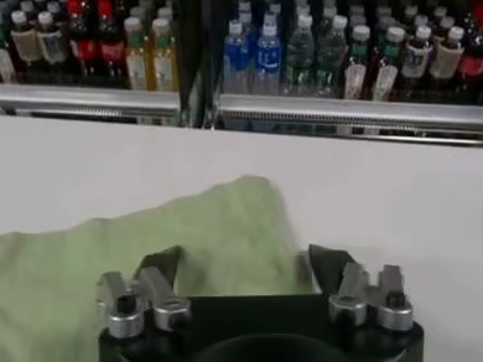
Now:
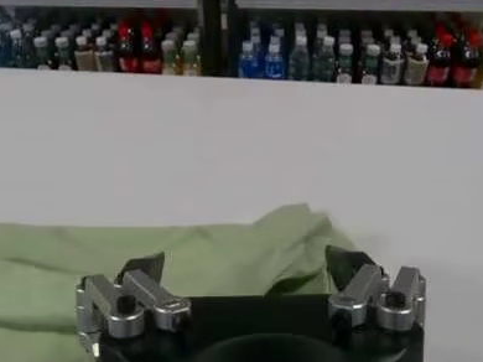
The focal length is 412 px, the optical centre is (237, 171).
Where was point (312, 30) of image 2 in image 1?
[317, 6]
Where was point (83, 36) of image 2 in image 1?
[22, 11]
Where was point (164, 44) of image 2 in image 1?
[127, 22]
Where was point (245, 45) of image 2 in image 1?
[233, 25]
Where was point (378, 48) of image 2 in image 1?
[401, 33]
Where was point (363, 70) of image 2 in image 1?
[380, 58]
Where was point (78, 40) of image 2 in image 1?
[15, 16]
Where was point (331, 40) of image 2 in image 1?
[343, 21]
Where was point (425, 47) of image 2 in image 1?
[460, 32]
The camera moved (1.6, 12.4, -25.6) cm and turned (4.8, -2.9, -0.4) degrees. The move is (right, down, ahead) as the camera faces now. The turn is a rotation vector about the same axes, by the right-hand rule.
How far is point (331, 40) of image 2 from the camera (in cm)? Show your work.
Match in image 1: (343, 21)
Lens distortion: small
With the camera's turn undone = (343, 21) rotated by (-4.8, 2.9, 0.4) degrees = (363, 58)
Shift in x = 363 - 331 = 32 px
Pixels from centre = 363 - 237 = 126 px
Depth = (focal length * move right - pixels from centre * move ahead) / shift = (412 * 1.6 - 126 * (-25.6)) / 32 = (659.2 - (-3225.6)) / 32 = 3884.8 / 32 = 121.4 cm
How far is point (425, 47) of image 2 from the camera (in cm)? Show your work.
Match in image 1: (460, 32)
Lens distortion: small
With the camera's turn undone = (460, 32) rotated by (-4.8, 2.9, 0.4) degrees = (483, 68)
Shift in x = 483 - 425 = 58 px
Pixels from centre = 483 - 237 = 246 px
Depth = (focal length * move right - pixels from centre * move ahead) / shift = (412 * 1.6 - 246 * (-25.6)) / 58 = (659.2 - (-6297.6)) / 58 = 6956.8 / 58 = 119.9 cm
